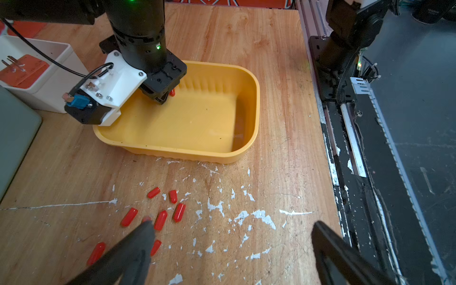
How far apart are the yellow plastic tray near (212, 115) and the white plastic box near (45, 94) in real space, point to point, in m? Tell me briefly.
Best guess: 0.282 m.
